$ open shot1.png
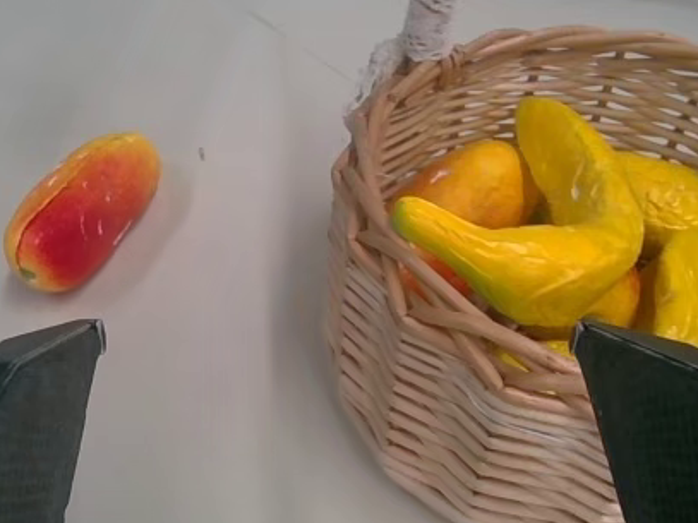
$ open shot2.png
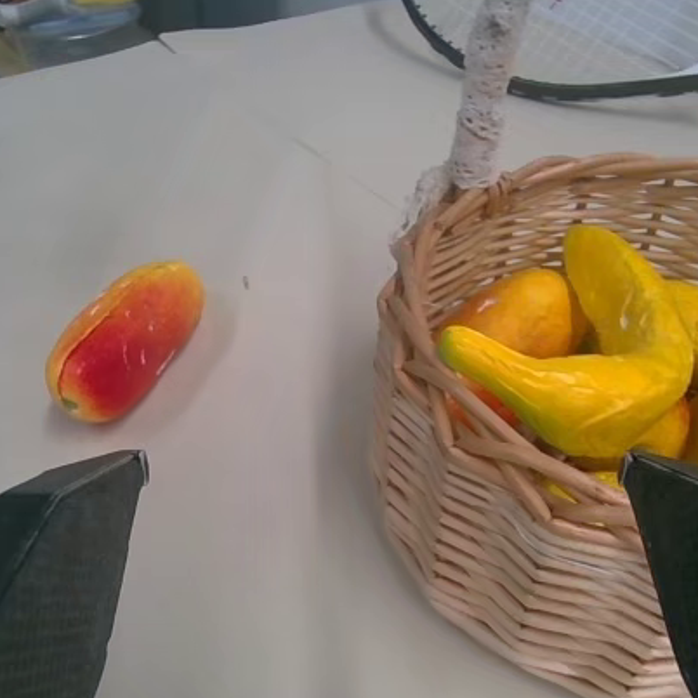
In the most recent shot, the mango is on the left.
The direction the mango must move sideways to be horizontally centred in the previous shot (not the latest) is right.
